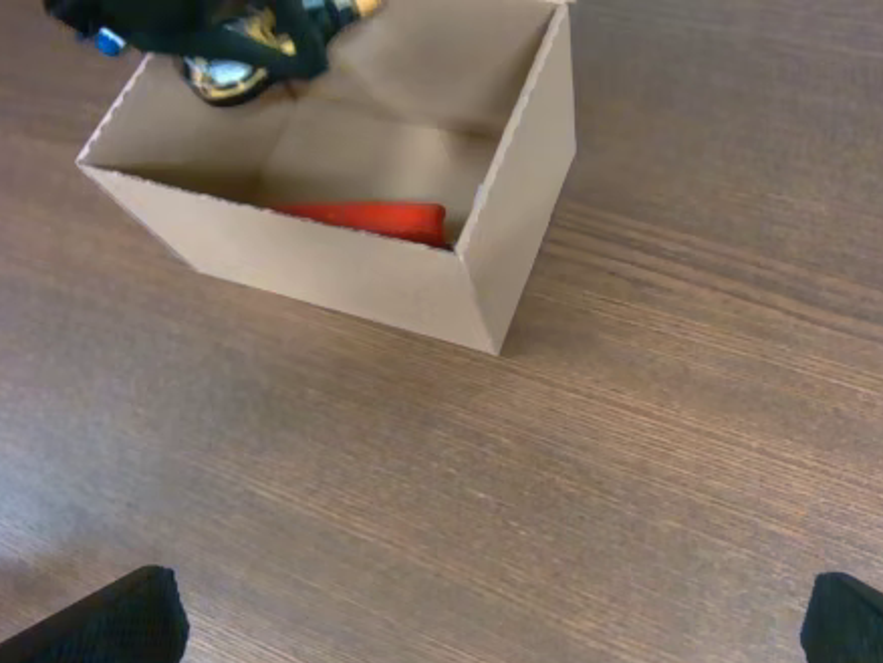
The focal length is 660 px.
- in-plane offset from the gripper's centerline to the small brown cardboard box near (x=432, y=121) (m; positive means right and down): -0.041, -0.039
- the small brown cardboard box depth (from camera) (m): 0.396
